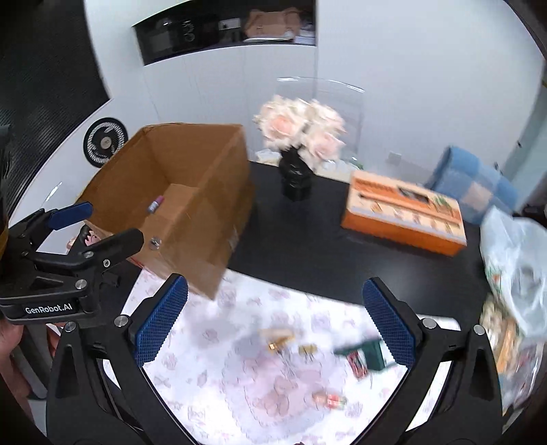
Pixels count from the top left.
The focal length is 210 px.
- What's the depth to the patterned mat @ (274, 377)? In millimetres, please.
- Approx. 301 mm.
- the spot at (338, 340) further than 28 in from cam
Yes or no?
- No.
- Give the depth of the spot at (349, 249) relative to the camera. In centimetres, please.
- Approx. 44 cm.
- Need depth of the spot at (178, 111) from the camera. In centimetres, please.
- Approx. 136 cm.
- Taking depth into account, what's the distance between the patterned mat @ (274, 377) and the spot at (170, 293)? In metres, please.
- Approx. 0.33 m.
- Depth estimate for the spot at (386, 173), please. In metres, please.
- Approx. 1.28 m.
